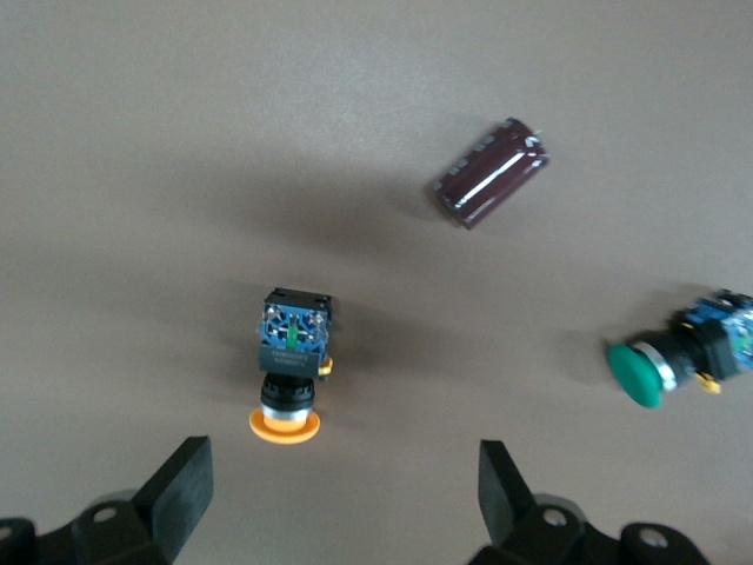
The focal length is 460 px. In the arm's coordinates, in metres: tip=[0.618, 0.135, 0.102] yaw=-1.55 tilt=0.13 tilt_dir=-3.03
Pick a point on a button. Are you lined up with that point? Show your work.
Button: at (288, 365)
Going straight down, the gripper lands at: (356, 344)
Gap right in the picture ≈ -0.034 m
Gap up in the picture ≈ 0.001 m
Picture right, in the arm's axes = (cos(yaw), sin(yaw)) = (cos(-1.55), sin(-1.55)) = (0.021, -1.000)
Picture up, in the arm's axes = (-sin(yaw), cos(yaw)) = (1.000, 0.021)
Move = gap right × picture right + gap up × picture up = -0.034 × (0.021, -1.000) + 0.001 × (1.000, 0.021) = (0.000, 0.034) m
New position = tip + move = (0.618, 0.135) + (0.000, 0.034) = (0.618, 0.169) m
Distance to move = √(0.000² + 0.034²) = 0.034 m
Lined up (within 0.02 m)? 0.034 ≥ 0.02, so no
